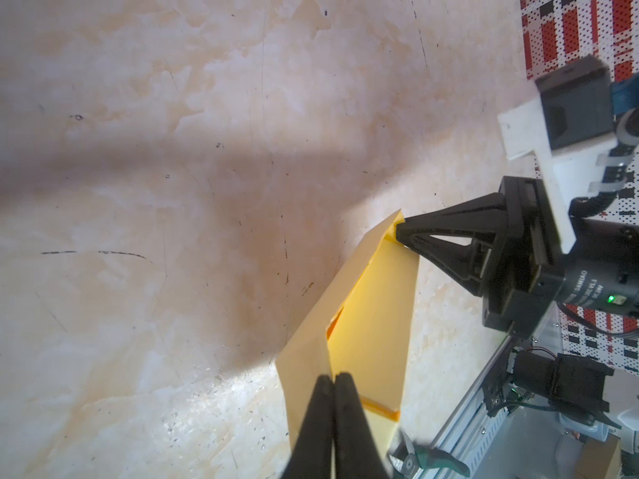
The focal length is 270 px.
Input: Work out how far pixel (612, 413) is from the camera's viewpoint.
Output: 0.340 m
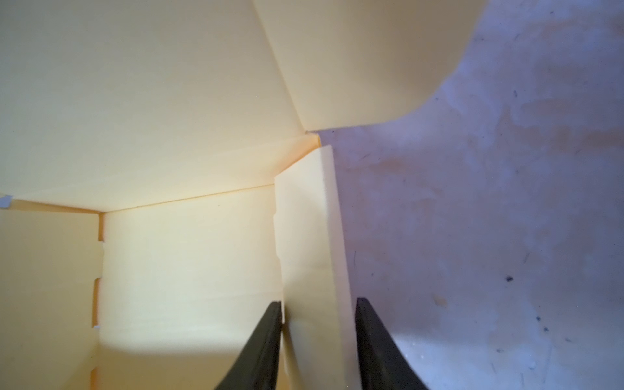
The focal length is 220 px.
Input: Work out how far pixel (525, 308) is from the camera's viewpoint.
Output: 0.105 m
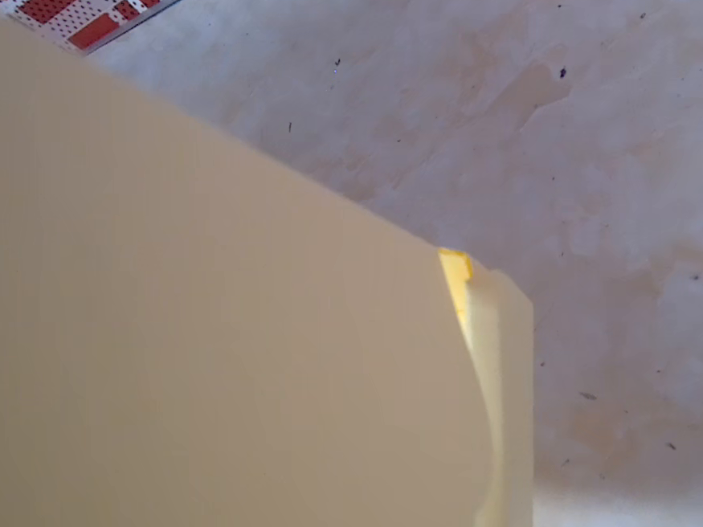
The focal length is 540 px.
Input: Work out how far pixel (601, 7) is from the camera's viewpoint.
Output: 0.244 m
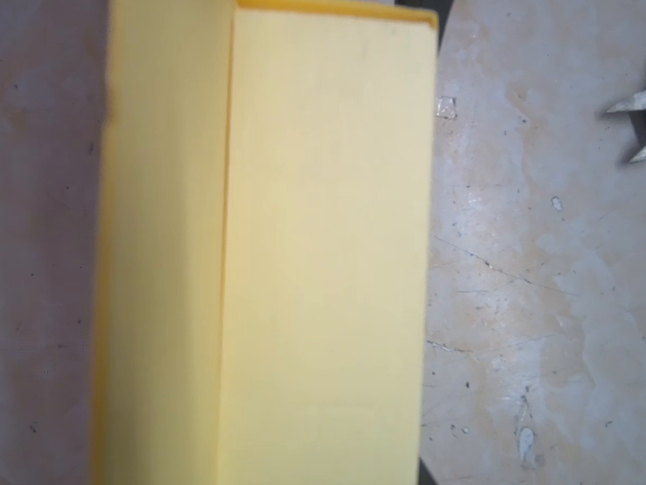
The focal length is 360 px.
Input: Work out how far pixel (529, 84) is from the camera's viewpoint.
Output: 0.224 m
